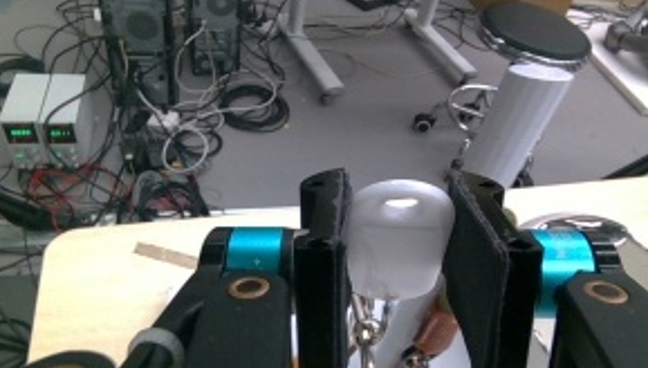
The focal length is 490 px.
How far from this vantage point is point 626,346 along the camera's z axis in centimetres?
5.6

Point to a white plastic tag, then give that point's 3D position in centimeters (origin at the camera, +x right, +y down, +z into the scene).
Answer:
(395, 241), at (1.5, 1.2, 10.1)

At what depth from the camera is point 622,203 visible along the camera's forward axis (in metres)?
0.544

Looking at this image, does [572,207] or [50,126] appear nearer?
[572,207]

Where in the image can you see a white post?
[525, 122]

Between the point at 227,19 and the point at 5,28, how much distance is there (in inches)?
30.88

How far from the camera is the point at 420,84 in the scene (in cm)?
183.1

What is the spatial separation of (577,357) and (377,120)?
5.214 ft

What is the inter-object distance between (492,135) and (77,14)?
199.1cm

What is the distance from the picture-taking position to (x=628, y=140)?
182.4 centimetres

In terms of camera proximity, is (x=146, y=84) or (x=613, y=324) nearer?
(x=613, y=324)

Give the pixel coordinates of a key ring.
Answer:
[364,366]

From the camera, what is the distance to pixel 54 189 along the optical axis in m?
1.222

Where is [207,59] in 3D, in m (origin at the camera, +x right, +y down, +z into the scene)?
(-0.377, -0.407, 1.606)

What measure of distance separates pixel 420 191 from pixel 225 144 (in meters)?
1.359

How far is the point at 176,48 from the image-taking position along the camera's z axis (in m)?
1.447

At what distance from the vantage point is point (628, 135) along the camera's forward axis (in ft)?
6.041

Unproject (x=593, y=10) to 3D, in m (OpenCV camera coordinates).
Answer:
(1.505, -0.971, 2.626)

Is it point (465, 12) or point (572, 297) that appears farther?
point (465, 12)

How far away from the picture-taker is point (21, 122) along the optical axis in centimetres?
114.9
